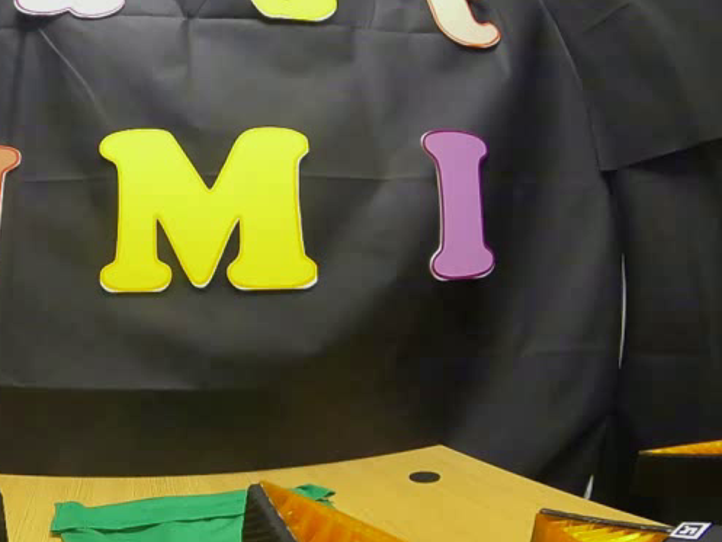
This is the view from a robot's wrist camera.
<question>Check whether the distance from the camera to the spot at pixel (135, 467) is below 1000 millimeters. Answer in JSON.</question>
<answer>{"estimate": true}</answer>
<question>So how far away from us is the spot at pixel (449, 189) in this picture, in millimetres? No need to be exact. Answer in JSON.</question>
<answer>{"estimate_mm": 922}</answer>
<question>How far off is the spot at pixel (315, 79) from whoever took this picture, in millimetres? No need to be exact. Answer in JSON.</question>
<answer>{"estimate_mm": 855}</answer>
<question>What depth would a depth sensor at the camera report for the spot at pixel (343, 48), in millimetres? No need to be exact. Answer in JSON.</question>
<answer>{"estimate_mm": 904}</answer>
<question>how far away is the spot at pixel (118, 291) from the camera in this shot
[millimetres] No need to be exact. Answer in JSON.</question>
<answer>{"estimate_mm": 648}</answer>
